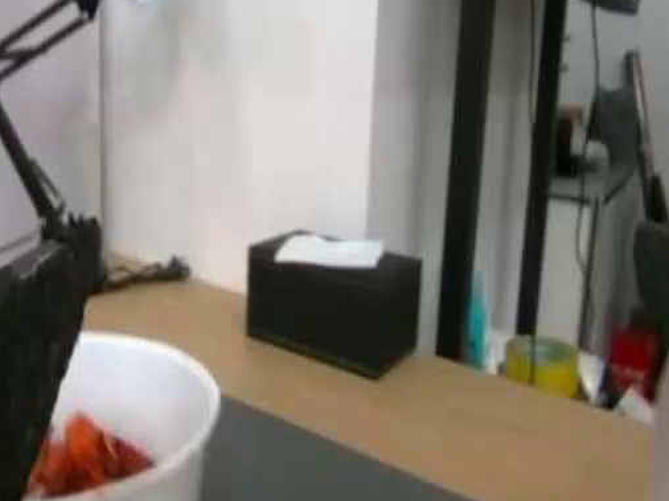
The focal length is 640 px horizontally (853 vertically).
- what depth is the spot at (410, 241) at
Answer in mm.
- 1068mm
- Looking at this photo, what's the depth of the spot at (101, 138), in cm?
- 115.9cm
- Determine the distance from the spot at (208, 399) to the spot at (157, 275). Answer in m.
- 0.563m
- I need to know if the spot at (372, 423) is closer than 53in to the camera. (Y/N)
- Y
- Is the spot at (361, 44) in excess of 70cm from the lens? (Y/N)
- Y
